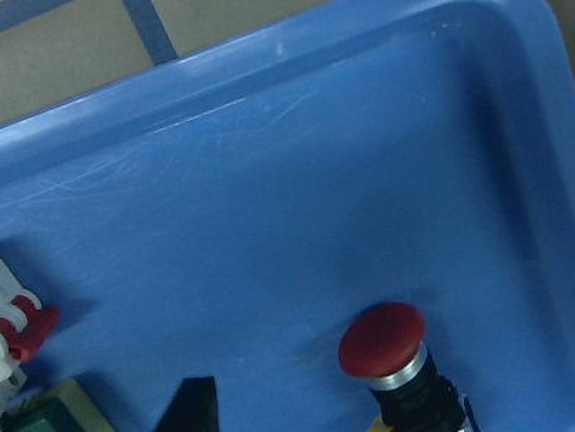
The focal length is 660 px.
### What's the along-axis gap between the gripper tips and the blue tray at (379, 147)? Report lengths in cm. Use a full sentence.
Along the gripper's pointing direction, the blue tray at (379, 147) lies ahead of the fingertips by 11.7 centimeters.

